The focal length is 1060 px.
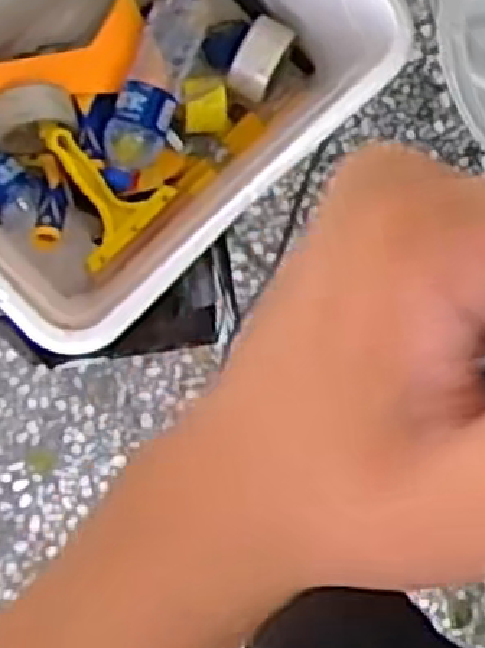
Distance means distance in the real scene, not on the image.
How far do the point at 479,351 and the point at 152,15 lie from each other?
977mm

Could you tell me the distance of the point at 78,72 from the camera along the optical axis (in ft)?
3.470

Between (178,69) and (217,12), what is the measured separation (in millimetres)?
79

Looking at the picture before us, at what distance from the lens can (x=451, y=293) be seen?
0.177 m

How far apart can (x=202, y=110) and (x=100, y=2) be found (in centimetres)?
16.7

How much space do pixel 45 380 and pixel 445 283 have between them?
3.241ft

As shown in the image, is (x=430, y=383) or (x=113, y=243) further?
(x=113, y=243)

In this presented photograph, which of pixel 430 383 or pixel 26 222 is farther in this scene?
pixel 26 222

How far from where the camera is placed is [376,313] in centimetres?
17.8

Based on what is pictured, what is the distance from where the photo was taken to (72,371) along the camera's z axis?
1.136m

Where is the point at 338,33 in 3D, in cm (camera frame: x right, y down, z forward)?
(9.6, -28.9, 102.9)

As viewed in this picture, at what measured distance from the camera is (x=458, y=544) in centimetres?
18.0

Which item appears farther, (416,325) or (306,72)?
(306,72)

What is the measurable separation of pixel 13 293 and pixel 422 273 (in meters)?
0.754

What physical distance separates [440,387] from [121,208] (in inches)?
36.45

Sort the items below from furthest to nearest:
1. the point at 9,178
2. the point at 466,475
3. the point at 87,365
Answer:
the point at 87,365
the point at 9,178
the point at 466,475

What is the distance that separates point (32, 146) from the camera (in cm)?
103.9

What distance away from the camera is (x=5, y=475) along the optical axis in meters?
1.128

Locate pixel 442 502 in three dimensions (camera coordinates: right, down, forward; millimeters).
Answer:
(33, 30, 179)

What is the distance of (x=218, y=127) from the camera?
1116 mm

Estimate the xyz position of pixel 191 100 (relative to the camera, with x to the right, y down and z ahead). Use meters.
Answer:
(-0.054, -0.236, 1.098)

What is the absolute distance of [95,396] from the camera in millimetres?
1140

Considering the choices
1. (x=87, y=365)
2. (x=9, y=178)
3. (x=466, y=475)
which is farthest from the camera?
(x=87, y=365)
